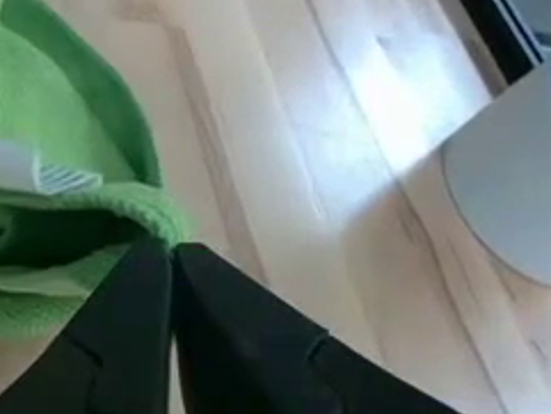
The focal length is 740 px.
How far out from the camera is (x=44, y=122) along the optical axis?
252 millimetres

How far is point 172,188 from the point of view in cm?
30.9

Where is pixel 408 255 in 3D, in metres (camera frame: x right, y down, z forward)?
(0.059, 0.021, 0.365)

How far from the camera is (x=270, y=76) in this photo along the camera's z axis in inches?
14.92

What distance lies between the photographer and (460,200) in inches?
15.77

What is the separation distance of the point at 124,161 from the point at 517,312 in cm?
21.6

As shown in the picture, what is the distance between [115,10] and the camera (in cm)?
34.5

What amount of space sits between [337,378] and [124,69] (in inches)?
11.03

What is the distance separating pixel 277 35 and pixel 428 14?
136 mm

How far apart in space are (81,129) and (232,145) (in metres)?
0.094

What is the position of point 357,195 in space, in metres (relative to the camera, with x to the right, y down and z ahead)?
(0.037, -0.006, 0.368)

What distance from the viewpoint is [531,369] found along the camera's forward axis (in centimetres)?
37.0

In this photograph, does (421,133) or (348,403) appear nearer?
(348,403)

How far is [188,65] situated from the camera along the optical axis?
352 millimetres

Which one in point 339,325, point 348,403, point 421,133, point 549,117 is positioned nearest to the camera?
point 348,403

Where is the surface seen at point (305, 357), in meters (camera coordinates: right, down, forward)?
(0.002, 0.014, 0.072)

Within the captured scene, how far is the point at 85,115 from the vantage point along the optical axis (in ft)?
0.866

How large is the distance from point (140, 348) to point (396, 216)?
0.312 metres

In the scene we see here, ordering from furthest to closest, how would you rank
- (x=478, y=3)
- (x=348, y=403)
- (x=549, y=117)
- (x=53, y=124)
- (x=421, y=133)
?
(x=478, y=3) > (x=421, y=133) > (x=549, y=117) > (x=53, y=124) > (x=348, y=403)

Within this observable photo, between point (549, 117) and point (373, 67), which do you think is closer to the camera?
point (549, 117)

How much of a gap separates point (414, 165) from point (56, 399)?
0.355m

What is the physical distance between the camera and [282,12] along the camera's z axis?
16.30 inches

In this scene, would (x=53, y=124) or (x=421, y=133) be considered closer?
(x=53, y=124)
